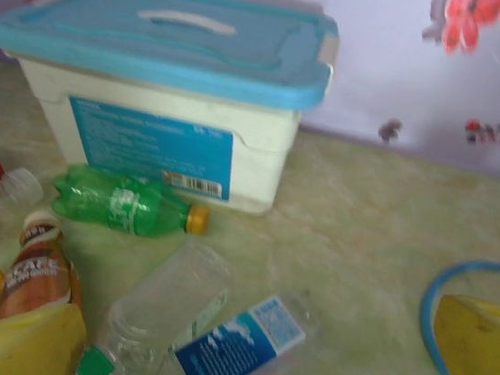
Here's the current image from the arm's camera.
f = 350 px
Query: Which way does the green bottle at (128, 206) travel if it's shoved inward, toward the photo's middle, left or right?
Result: right
Query: Suppose a tracker confused the two and placed the green bottle at (128, 206) at the blue-labelled bottle at (236, 341)'s location. In the image, is its error toward the right or left?
Result: right
